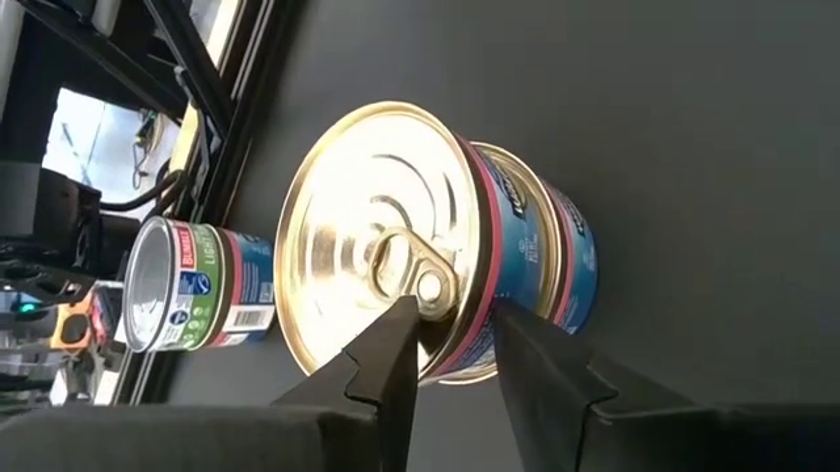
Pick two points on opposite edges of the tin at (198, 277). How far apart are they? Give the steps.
Actual span: about 7.8 cm
Opposite edges: (198, 224), (198, 348)
Span in pixels = 348 - 224 = 124 px
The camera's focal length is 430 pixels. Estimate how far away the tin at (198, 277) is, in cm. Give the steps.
Depth = focal length * actual span / span in pixels = 430 * 7.8 / 124 = 27.0 cm
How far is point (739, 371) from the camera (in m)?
0.126
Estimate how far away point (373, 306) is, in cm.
11.8
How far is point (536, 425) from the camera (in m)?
0.080
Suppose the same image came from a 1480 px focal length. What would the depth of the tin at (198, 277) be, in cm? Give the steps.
Depth = focal length * actual span / span in pixels = 1480 * 7.8 / 124 = 93.1 cm
